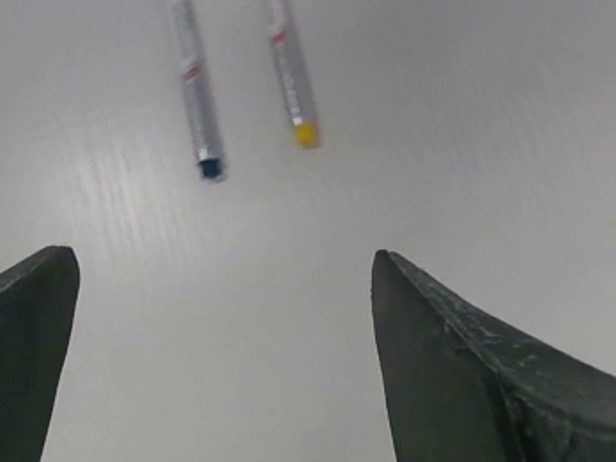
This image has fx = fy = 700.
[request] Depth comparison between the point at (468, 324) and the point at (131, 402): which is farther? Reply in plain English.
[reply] Seen from the camera, of the point at (468, 324) and the point at (131, 402) the further one is the point at (131, 402).
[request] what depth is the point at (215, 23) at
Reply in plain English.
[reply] The z-distance from the camera to the point at (215, 23) is 33.8 centimetres.
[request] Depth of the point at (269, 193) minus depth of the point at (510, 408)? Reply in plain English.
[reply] The depth of the point at (269, 193) exceeds that of the point at (510, 408) by 25.1 centimetres.
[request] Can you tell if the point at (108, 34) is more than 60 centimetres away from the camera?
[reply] nope
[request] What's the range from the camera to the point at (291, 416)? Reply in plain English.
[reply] The depth at the point at (291, 416) is 31.3 centimetres.
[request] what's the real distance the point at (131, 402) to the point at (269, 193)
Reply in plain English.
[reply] Measured point to point, the point at (131, 402) and the point at (269, 193) are 11.6 centimetres apart.
